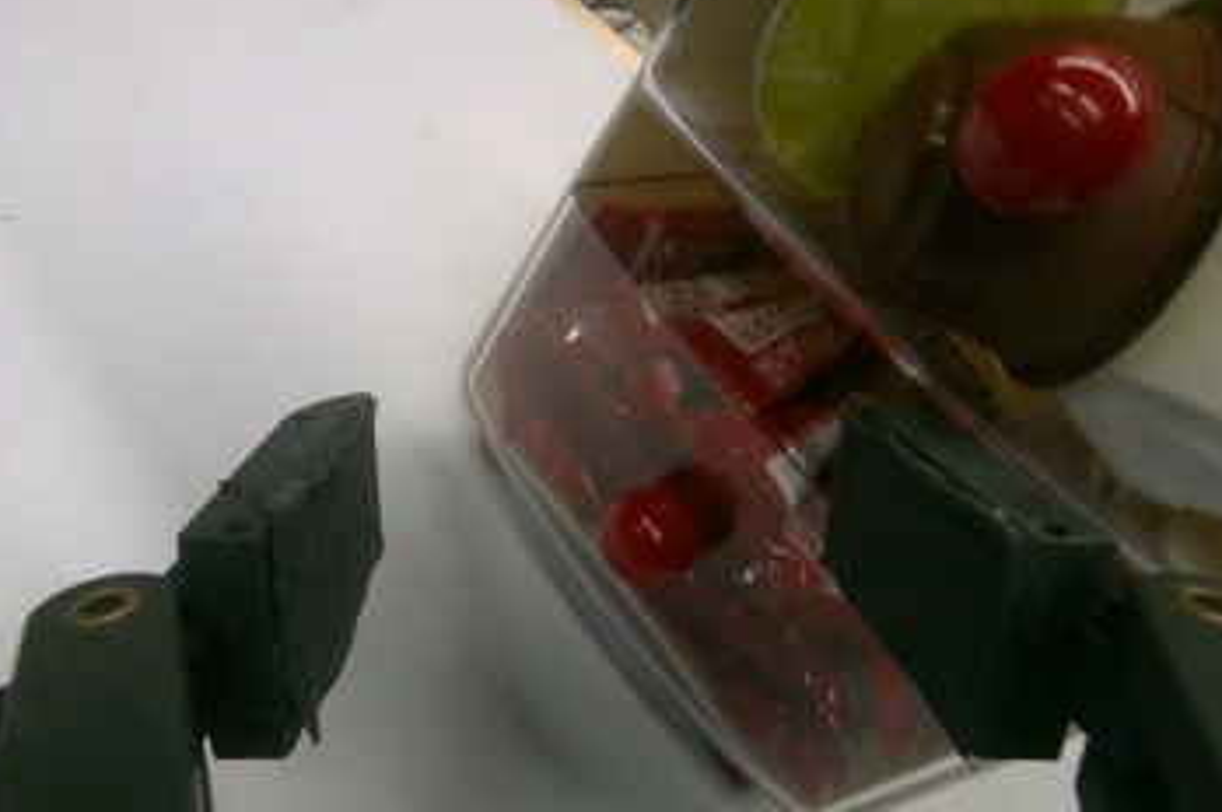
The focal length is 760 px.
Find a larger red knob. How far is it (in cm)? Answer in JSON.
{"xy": [1059, 127], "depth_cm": 7.5}
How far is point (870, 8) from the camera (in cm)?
11.0
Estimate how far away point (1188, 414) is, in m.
0.09
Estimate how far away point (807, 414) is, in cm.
13.8
